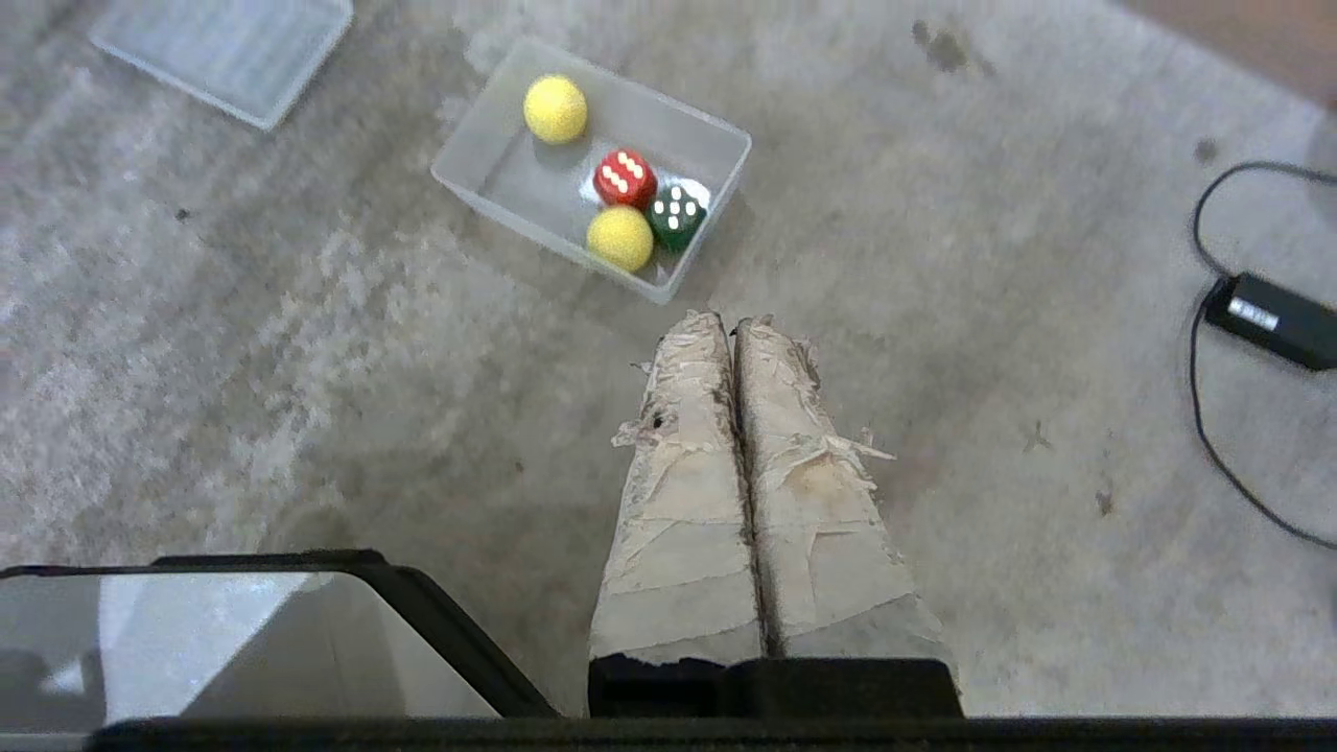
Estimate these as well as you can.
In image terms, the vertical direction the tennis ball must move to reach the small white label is down.
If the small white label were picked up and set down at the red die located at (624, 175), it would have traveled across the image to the left.
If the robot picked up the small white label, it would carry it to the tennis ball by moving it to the left in the frame.
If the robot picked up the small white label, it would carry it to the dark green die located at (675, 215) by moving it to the left in the frame.
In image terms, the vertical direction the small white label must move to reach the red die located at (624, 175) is up.
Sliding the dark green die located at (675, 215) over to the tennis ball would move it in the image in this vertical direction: up.
